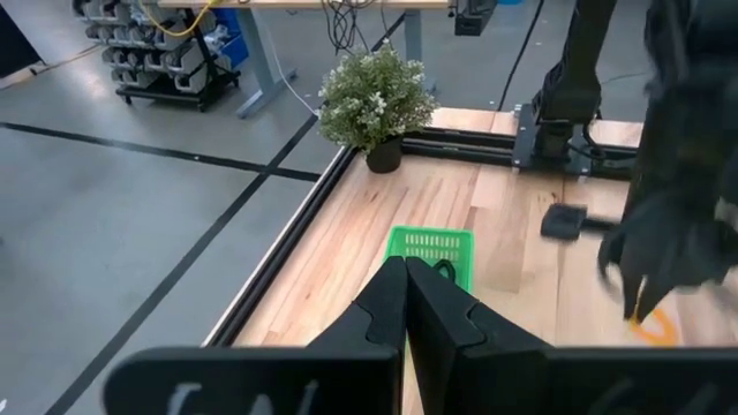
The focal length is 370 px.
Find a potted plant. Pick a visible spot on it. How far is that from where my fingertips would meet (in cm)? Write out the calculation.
Where the fingertips would meet: pixel (406, 276), depth ≈ 11.0 cm
Potted plant: pixel (381, 105), depth ≈ 56.4 cm
Ahead = object depth − fingertip depth = 56.4 − 11.0 = 45.4 cm
Right of the fingertips ≈ 0.3 cm
Down from the fingertips ≈ -17.8 cm
Total distance = √(ahead² + right² + down²) = √(45.4² + 0.3² + (-17.8)²) = 48.8 cm
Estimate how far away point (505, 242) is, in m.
0.56
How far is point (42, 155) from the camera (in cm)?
270.5
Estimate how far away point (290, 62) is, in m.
3.35
